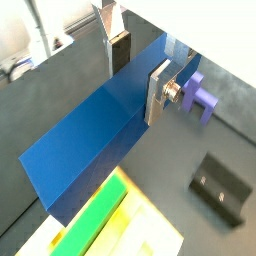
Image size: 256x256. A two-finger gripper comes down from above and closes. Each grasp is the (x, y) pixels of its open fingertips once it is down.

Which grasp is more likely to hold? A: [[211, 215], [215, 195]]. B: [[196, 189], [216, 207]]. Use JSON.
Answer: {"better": "A", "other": "too_narrow"}

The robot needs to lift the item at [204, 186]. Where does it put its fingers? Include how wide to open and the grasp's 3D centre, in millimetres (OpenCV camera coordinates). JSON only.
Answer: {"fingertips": [[209, 216], [215, 192]], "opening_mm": 53, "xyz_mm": [213, 137, 376]}

